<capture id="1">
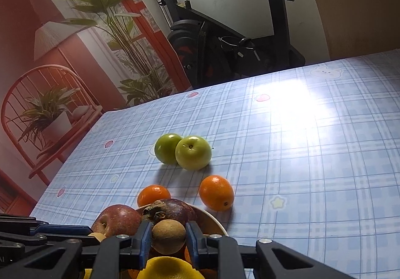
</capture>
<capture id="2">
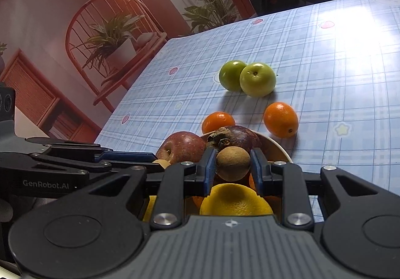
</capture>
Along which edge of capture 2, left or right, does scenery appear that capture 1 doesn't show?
left
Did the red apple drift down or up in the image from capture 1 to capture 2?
up
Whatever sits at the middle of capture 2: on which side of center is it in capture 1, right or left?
left
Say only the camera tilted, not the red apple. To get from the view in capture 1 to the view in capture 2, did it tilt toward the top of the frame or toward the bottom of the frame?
toward the bottom of the frame
